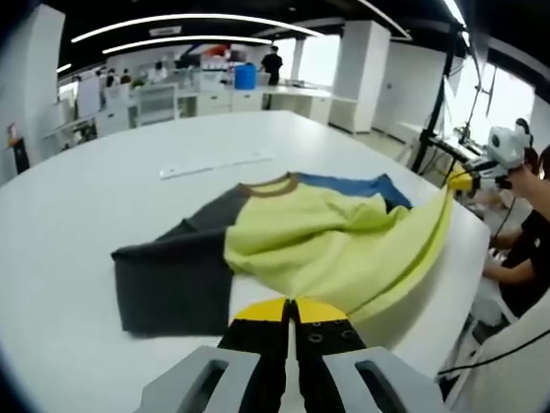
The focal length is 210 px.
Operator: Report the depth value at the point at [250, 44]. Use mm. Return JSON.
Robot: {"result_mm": 5186}
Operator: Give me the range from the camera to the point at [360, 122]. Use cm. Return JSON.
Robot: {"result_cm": 384.7}
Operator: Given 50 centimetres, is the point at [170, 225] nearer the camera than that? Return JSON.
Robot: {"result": true}
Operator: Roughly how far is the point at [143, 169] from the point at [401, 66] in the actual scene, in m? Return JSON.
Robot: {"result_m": 5.236}
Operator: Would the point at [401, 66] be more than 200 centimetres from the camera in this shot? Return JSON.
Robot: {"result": true}
